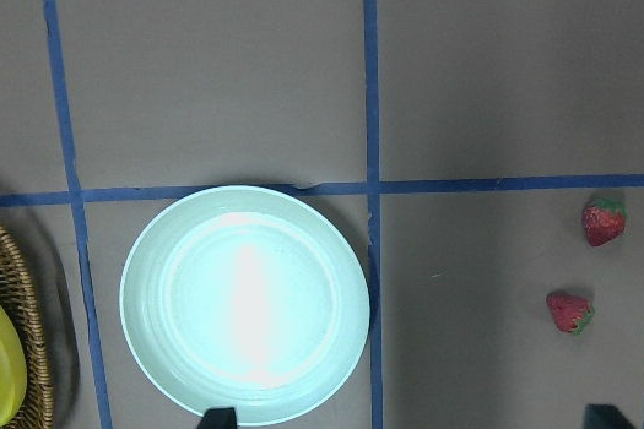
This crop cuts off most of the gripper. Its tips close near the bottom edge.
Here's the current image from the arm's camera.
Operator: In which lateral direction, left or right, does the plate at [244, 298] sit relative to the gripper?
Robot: left
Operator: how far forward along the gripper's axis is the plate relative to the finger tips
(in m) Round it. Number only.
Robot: 0.31
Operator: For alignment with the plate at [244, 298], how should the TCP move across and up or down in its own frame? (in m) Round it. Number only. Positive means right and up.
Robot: (-0.12, -0.04)
